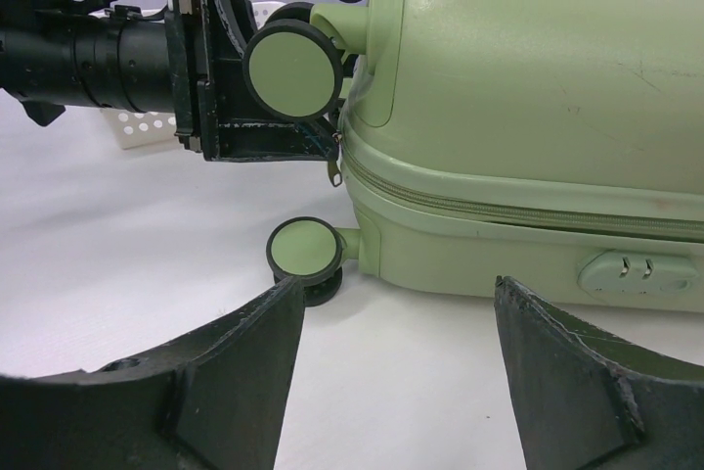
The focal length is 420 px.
Compared with the small lock plate located at 622,273, is the sage-green suitcase located at 582,134 down or up in the picture?
(a) down (b) up
Answer: b
Using the zip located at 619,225 as the anchor, which vertical direction in the image is the sage-green suitcase located at 582,134? Select up or down.
(a) up (b) down
Answer: a
To get the sage-green suitcase located at 582,134 to the horizontal middle of the wrist-camera image, which way does it need to be moved sideways?
(a) left (b) right
Answer: a
